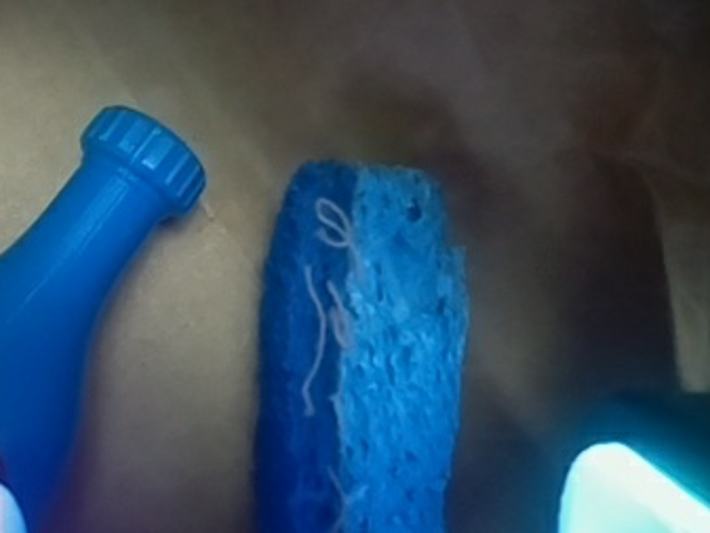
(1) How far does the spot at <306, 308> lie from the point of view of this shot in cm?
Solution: 8.7
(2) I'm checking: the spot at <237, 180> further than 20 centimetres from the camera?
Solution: no
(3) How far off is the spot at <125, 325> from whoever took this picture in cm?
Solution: 9.8
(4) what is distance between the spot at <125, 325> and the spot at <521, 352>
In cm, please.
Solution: 6.1
